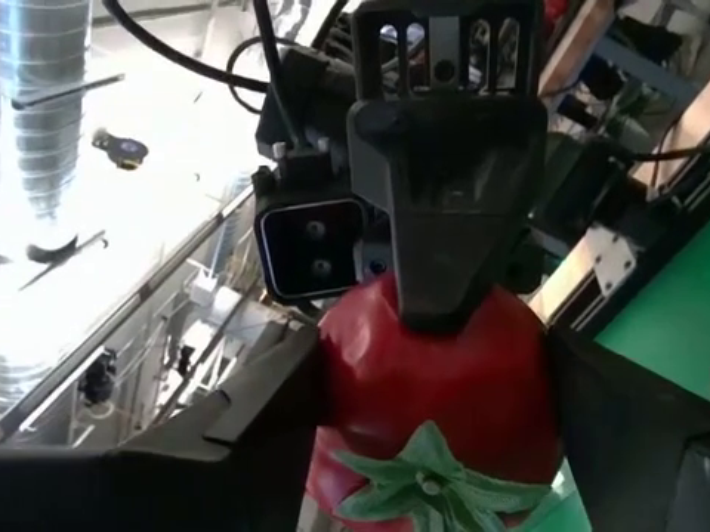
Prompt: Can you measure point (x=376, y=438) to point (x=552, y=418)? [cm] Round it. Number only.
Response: 4

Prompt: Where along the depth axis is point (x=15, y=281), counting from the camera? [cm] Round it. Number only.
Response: 312

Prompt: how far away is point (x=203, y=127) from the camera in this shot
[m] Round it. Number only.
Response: 4.37

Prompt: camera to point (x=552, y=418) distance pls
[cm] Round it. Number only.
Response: 10

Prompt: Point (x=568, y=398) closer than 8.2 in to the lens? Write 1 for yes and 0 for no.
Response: 1

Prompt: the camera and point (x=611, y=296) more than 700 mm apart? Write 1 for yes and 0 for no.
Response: 0

